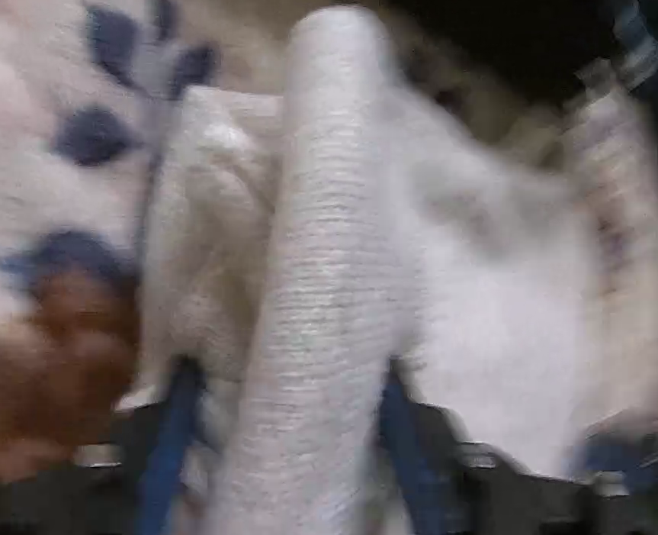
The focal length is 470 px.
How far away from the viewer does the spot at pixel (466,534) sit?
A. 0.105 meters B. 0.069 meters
B. 0.069 meters
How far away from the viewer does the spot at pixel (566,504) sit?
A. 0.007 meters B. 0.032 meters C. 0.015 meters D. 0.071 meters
D. 0.071 meters
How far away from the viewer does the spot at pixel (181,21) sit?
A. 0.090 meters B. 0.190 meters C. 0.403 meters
B. 0.190 meters
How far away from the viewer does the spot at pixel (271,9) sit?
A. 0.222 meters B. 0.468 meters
A. 0.222 meters
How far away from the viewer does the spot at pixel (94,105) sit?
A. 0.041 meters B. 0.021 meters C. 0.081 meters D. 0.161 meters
D. 0.161 meters
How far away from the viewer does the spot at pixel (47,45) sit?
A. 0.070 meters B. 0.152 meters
B. 0.152 meters
